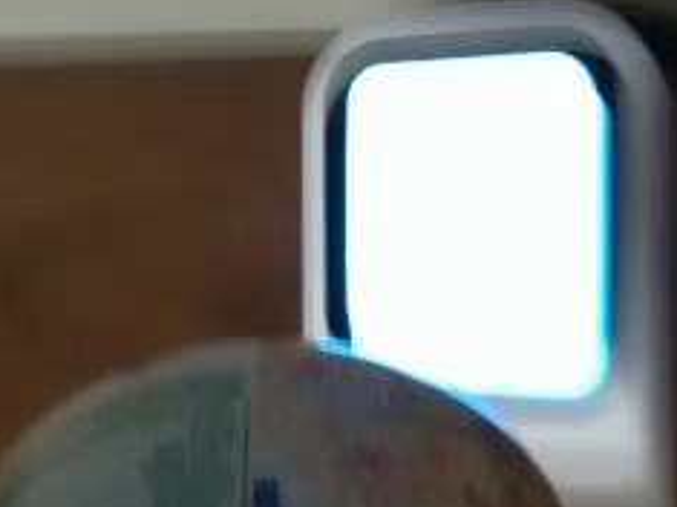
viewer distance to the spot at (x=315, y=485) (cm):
7.5
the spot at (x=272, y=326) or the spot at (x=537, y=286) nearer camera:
spot at (x=537, y=286)
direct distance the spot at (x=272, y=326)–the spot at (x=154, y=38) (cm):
13.6
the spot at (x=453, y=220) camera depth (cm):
24.1
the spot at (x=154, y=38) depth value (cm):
38.0
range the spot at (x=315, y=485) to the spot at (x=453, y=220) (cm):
17.1
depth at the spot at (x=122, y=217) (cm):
35.9
